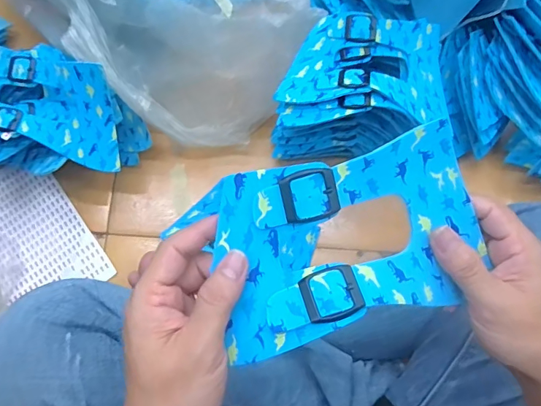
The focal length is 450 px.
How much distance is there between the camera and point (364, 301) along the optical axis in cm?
25.0

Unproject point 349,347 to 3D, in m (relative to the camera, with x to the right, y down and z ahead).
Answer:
(0.084, 0.154, 0.470)

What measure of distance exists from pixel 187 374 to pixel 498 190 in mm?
516

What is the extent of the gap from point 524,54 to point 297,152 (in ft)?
0.936

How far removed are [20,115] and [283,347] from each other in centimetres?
42.1

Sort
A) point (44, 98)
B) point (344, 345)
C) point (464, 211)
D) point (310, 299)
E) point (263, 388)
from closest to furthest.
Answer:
point (310, 299) < point (464, 211) < point (263, 388) < point (344, 345) < point (44, 98)

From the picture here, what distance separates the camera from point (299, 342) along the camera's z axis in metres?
0.252

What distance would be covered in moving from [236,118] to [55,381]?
14.72 inches

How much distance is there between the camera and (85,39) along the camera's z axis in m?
0.494

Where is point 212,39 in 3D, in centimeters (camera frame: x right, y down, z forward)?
(-6.4, -18.0, 49.3)

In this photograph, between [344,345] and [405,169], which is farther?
[344,345]

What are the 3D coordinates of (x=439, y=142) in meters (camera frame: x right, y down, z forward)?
(0.102, -0.037, 0.267)

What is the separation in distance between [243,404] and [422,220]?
0.807 ft

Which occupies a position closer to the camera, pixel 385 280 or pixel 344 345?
pixel 385 280

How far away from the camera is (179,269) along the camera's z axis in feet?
0.849

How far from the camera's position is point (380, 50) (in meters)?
0.473

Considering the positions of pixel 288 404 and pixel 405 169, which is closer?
pixel 405 169

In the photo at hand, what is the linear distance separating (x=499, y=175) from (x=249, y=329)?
0.477 meters

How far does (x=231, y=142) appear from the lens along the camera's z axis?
57.3 cm

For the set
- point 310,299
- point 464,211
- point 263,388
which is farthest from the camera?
point 263,388

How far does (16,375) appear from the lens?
0.328 metres

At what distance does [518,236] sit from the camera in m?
0.272

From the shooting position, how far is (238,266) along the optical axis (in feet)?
0.832
